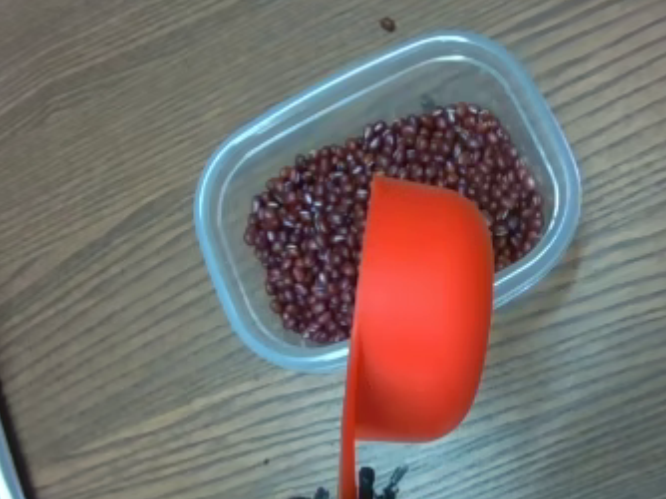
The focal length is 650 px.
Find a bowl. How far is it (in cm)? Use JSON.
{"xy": [447, 68], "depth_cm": 28.4}
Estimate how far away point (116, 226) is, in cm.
38.1
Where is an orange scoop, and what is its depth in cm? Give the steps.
Pixel: (425, 288)
Edges: (352, 342), (483, 358)
Apparent span = √((483 - 352)² + (358 - 342)²) = 132 px
Real span ≈ 2.6 cm
Distance = focal length · real span / apparent span = 650 · 2.6 / 132 = 12.8 cm
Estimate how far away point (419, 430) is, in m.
0.128
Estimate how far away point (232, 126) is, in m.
0.371
